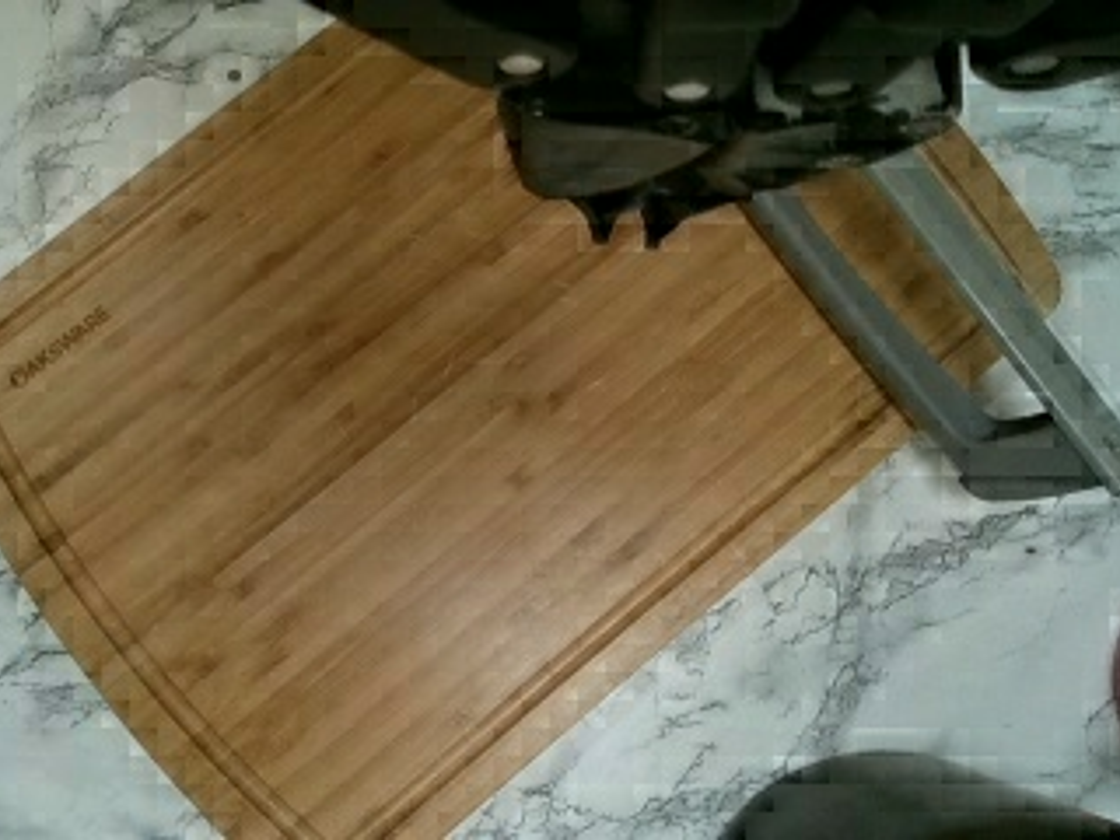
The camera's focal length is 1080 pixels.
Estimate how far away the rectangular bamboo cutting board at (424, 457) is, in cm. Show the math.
Actual size: about 28.8 cm
Edges: (179, 145), (607, 690)
Size in pixels = sqrt((607 - 179)^2 + (690 - 145)^2) = 693 px
Distance from the camera = focal length * actual size / size in pixels = 1080 * 28.8 / 693 = 44.9 cm
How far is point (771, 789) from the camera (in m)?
0.433
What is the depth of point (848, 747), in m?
0.436
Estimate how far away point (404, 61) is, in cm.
46.8
